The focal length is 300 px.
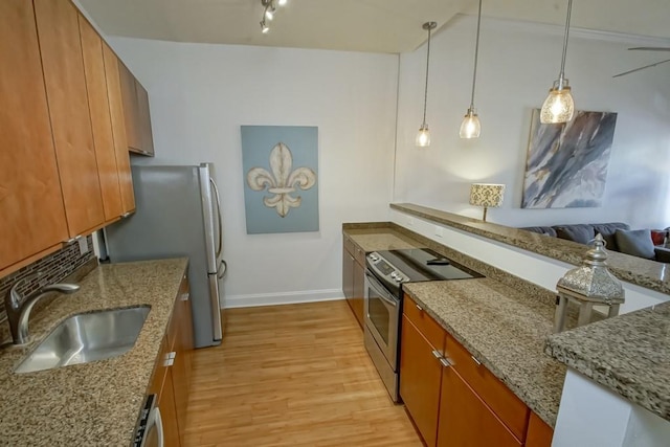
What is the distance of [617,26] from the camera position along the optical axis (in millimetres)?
3096

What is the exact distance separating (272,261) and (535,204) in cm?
338

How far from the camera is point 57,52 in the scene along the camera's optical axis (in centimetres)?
120

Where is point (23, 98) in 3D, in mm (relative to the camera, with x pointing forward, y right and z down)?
(972, -1025, -410)

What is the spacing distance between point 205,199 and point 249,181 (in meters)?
0.84

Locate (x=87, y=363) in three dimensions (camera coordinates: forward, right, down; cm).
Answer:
(112, -94, 53)

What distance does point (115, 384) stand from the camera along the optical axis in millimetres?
1009

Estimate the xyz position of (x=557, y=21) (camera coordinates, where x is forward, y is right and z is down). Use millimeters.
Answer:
(3059, 2304, -2092)

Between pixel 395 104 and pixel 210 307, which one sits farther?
pixel 395 104

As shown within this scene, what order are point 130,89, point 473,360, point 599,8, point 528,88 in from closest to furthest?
point 473,360 < point 130,89 < point 599,8 < point 528,88

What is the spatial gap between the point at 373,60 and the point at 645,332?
10.6 feet

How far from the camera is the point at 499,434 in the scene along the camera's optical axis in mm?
1071

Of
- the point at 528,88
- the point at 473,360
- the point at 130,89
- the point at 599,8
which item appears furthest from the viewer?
the point at 528,88

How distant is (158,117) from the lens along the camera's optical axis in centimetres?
292

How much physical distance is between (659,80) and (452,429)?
5275 mm

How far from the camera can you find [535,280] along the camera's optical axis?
160cm

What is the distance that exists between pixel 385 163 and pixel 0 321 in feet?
10.5

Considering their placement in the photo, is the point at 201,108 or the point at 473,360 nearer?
the point at 473,360

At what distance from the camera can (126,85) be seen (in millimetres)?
2145

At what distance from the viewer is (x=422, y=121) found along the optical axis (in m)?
3.28

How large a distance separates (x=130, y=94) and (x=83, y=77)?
914 millimetres

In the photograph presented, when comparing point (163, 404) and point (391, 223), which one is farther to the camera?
point (391, 223)

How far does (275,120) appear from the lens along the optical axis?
10.3ft
